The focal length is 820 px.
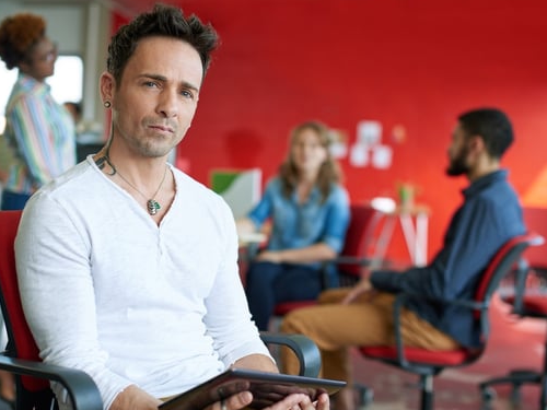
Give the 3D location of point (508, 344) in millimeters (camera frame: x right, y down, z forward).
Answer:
(1603, 957, 5622)

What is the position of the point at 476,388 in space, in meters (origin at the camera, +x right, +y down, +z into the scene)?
(1.07, 0.97, 4.35)

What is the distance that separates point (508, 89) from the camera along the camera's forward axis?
1004cm

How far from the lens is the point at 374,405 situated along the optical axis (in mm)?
3921

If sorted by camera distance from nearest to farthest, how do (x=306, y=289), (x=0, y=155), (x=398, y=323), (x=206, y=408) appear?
(x=206, y=408) < (x=398, y=323) < (x=306, y=289) < (x=0, y=155)

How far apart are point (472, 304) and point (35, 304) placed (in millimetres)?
1839

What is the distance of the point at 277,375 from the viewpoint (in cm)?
136

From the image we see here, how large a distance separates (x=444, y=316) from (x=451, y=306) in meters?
0.04

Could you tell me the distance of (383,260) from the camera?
958 cm

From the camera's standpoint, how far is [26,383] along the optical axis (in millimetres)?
1673

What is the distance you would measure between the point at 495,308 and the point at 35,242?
6.30 metres

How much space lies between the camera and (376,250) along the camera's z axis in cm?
1011

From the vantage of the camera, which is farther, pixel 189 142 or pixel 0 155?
pixel 189 142

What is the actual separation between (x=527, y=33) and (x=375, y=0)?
1.88 m

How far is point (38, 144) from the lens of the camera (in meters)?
3.28

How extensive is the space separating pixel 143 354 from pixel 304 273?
8.07 ft

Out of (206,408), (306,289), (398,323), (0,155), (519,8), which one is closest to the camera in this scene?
(206,408)

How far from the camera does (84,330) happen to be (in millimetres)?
1544

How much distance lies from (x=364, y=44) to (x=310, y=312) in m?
7.49

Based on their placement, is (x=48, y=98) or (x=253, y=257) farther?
(x=253, y=257)

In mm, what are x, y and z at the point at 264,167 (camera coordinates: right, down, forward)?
(-119, -474, 10470)

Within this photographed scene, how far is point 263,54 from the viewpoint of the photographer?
1045 centimetres
